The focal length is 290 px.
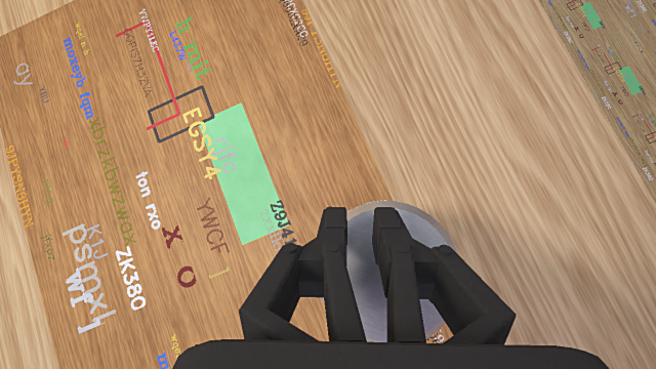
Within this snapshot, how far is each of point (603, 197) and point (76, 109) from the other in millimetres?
505

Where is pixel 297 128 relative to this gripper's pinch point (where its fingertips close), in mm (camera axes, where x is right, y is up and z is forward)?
(-44, 72, 139)

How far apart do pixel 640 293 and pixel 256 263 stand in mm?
315

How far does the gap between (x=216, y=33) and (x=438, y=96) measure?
22.9 cm

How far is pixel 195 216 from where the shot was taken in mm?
275

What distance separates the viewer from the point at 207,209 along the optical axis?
0.275m

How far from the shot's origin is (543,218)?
243 mm

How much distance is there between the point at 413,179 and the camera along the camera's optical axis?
25.9cm

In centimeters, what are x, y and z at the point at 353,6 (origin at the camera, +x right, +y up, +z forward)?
(2.5, 17.5, 28.4)

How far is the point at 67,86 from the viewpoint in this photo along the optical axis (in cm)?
30.7

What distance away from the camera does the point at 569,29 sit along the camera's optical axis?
1.023m

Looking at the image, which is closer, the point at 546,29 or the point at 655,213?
the point at 655,213

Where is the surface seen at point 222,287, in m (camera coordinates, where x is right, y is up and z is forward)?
(-0.096, -0.094, 0.265)

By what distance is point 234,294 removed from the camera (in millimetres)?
263

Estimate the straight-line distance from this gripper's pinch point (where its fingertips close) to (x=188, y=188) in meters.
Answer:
0.208

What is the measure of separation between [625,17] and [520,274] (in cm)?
133.7

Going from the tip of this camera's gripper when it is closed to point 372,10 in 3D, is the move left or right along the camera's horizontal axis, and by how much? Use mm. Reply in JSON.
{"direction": "right", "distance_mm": 29}

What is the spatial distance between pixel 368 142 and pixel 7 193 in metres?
0.376

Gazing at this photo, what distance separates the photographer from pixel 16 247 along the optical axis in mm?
293

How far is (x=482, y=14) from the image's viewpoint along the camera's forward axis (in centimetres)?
26.9

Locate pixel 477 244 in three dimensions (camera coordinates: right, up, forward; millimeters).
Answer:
(127, -51, 247)

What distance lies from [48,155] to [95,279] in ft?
0.460
